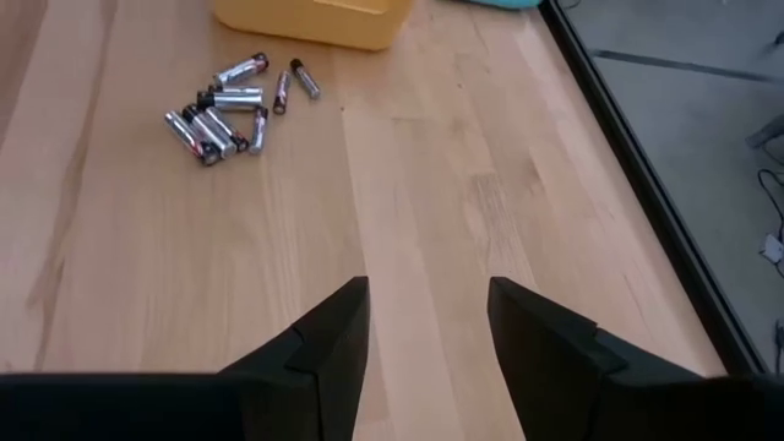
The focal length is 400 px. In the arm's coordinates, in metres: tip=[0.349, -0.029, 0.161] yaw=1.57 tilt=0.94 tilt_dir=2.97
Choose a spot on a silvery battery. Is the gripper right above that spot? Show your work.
Silvery battery: at (254, 65)
Going straight down, the gripper lands at: (348, 392)
Error right in the image ≈ -0.102 m
Error up in the image ≈ 0.260 m
Image right, in the arm's axes = (cos(yaw), sin(yaw)) = (cos(1.57), sin(1.57)) = (0.001, 1.000)
Image up, in the arm's axes = (-sin(yaw), cos(yaw)) = (-1.000, 0.001)
Move = error right × image right + error up × image up = -0.102 × (0.001, 1.000) + 0.260 × (-1.000, 0.001) = (-0.260, -0.102) m
New position = tip + move = (0.349, -0.029) + (-0.260, -0.102) = (0.089, -0.131) m
Distance to move = √((-0.260)² + (-0.102)²) = 0.279 m
Lined up (within 0.02 m)? 0.279 ≥ 0.02, so no
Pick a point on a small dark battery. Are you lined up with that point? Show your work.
Small dark battery: at (284, 80)
Going straight down, the gripper lands at: (348, 392)
Error right in the image ≈ -0.075 m
Error up in the image ≈ 0.252 m
Image right, in the arm's axes = (cos(yaw), sin(yaw)) = (cos(1.57), sin(1.57)) = (0.001, 1.000)
Image up, in the arm's axes = (-sin(yaw), cos(yaw)) = (-1.000, 0.001)
Move = error right × image right + error up × image up = -0.075 × (0.001, 1.000) + 0.252 × (-1.000, 0.001) = (-0.252, -0.075) m
New position = tip + move = (0.349, -0.029) + (-0.252, -0.075) = (0.097, -0.104) m
Distance to move = √((-0.252)² + (-0.075)²) = 0.263 m
Lined up (within 0.02 m)? 0.263 ≥ 0.02, so no
